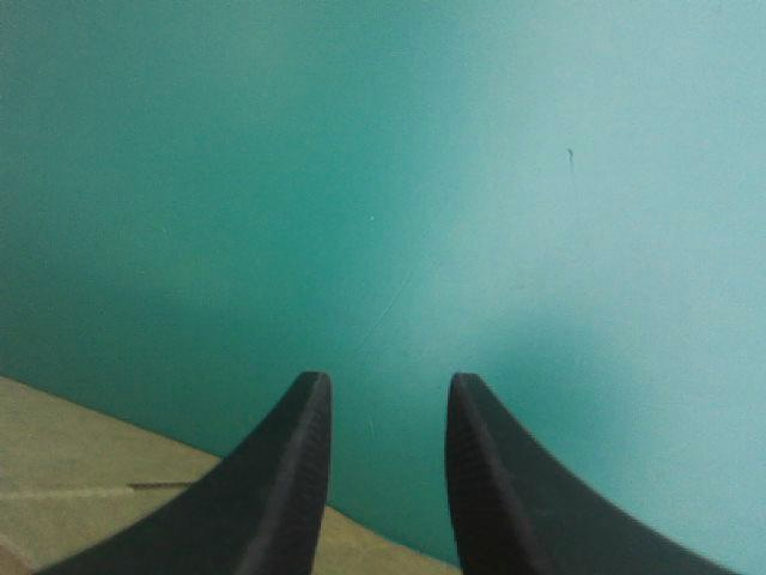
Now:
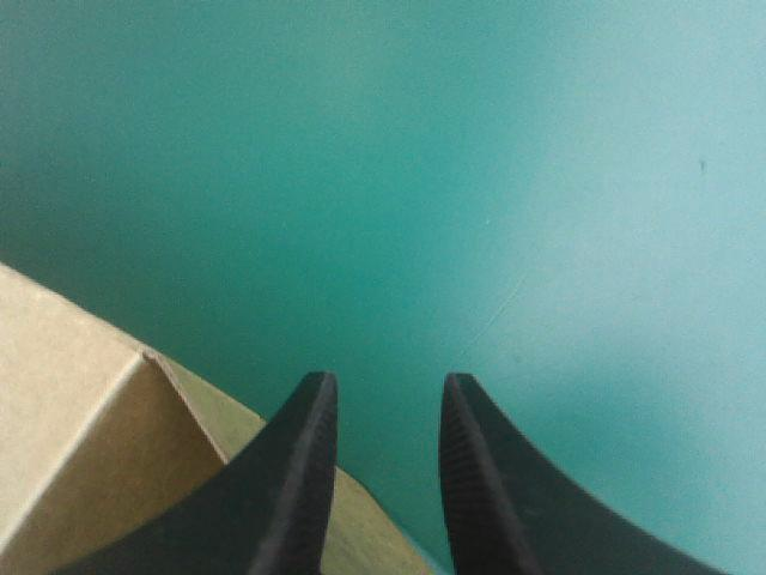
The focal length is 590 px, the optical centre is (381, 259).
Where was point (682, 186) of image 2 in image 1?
[553, 175]
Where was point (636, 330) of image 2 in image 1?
[515, 318]
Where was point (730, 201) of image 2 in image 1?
[596, 188]
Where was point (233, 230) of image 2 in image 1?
[113, 239]
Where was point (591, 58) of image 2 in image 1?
[464, 49]
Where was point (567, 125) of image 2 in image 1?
[444, 117]
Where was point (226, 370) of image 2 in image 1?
[114, 388]
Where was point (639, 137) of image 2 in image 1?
[511, 127]
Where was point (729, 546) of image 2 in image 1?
hidden
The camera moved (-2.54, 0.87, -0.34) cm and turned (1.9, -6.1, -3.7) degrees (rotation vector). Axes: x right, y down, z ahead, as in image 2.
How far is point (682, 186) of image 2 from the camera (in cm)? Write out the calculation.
Match in image 1: (553, 175)
Lens distortion: small
Without the rotation = (553, 175) rotated by (-1.9, 6.1, 3.7) degrees = (627, 206)
Parallax in x = 627 - 682 = -55 px
Pixels from centre = 627 - 381 = 246 px
Depth = (focal length * move right - pixels from centre * move ahead) / parallax = (590 * (-2.54) - 246 * (-0.34)) / (-55) = (-1498.6 - (-83.64)) / (-55) = -1414.96 / (-55) = 25.7 cm
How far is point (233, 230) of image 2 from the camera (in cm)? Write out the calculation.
Match in image 1: (113, 239)
Lens distortion: small
Without the rotation = (113, 239) rotated by (-1.9, 6.1, 3.7) degrees = (187, 244)
Parallax in x = 187 - 233 = -46 px
Pixels from centre = 187 - 381 = -194 px
Depth = (focal length * move right - pixels from centre * move ahead) / parallax = (590 * (-2.54) - (-194) * (-0.34)) / (-46) = (-1498.6 - 65.96) / (-46) = -1564.56 / (-46) = 34.0 cm
